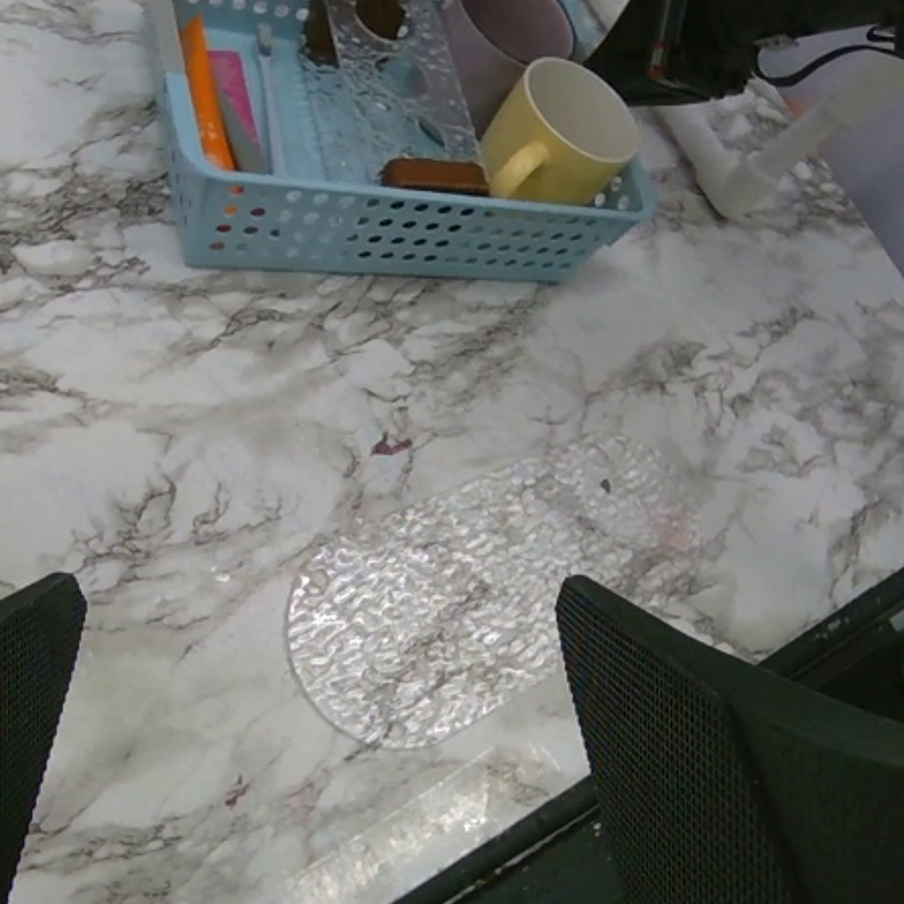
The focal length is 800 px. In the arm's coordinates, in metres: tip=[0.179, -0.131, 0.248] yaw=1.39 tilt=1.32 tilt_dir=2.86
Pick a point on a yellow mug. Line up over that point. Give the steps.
Yellow mug: pixel (579, 153)
Spot straight below the gripper: (150, 744)
Offset right in the picture ≈ 0.193 m
Offset up in the picture ≈ 0.317 m
Picture right, in the arm's axes = (cos(yaw), sin(yaw)) = (cos(1.39), sin(1.39)) = (0.180, 0.984)
Picture up, in the arm's axes = (-sin(yaw), cos(yaw)) = (-0.984, 0.180)
Move = offset right * picture right + offset up * picture up = 0.193 * (0.180, 0.984) + 0.317 * (-0.984, 0.180) = (-0.277, 0.247) m
Target = tip + move = (0.179, -0.131) + (-0.277, 0.247) = (-0.098, 0.116) m
Distance to move = sqrt((-0.277)^2 + 0.247^2) = 0.371 m
Lined up before moving (within 0.02 m)? 0.371 >= 0.02, so no
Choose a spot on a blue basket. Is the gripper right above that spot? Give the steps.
Blue basket: pixel (240, 220)
Spot straight below the gripper: (150, 744)
Offset right in the picture ≈ 0.015 m
Offset up in the picture ≈ 0.263 m
Picture right, in the arm's axes = (cos(yaw), sin(yaw)) = (cos(1.39), sin(1.39)) = (0.180, 0.984)
Picture up, in the arm's axes = (-sin(yaw), cos(yaw)) = (-0.984, 0.180)
Move = offset right * picture right + offset up * picture up = 0.015 * (0.180, 0.984) + 0.263 * (-0.984, 0.180) = (-0.256, 0.062) m
Target = tip + move = (0.179, -0.131) + (-0.256, 0.062) = (-0.077, -0.069) m
Distance to move = sqrt((-0.256)^2 + 0.062^2) = 0.263 m
Lined up (within 0.02 m)? 0.263 >= 0.02, so no
